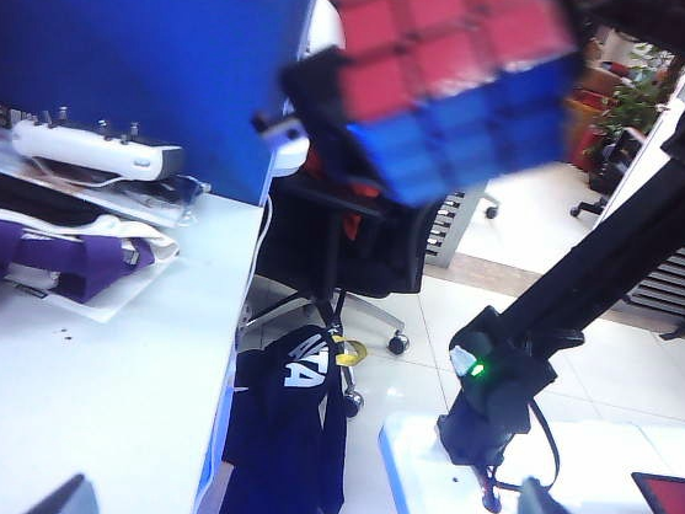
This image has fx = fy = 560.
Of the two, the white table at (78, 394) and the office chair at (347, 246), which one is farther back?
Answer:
office chair
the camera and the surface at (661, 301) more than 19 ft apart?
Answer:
No.
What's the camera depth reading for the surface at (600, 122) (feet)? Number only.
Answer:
13.6
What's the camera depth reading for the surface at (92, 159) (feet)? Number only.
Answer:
2.2
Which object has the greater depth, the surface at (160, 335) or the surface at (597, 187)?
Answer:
surface at (597, 187)
